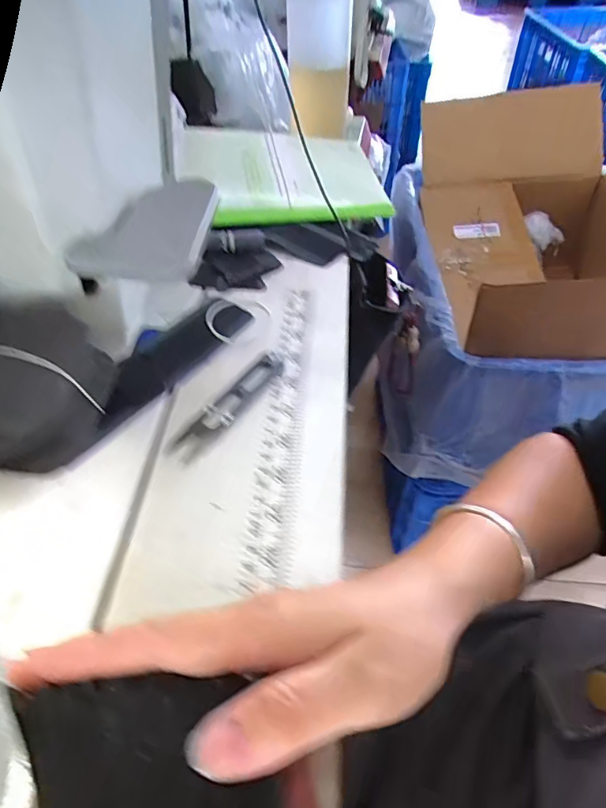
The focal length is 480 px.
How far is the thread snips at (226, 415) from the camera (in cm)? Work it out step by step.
Edges: (172, 453), (278, 357)
Physical size ≈ 9.6 cm
Size in pixels = √((278 − 172)² + (453 − 357)²) = 143 px
Distance from the camera = focal length × physical size / size in pixels = 480 × 9.6 / 143 = 32.2 cm
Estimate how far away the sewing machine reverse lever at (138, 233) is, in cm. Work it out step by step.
Edges: (66, 249), (206, 239)
Physical size ≈ 8.7 cm
Size in pixels = √((206 − 66)² + (249 − 239)²) = 140 px
Distance from the camera = focal length × physical size / size in pixels = 480 × 8.7 / 140 = 29.8 cm
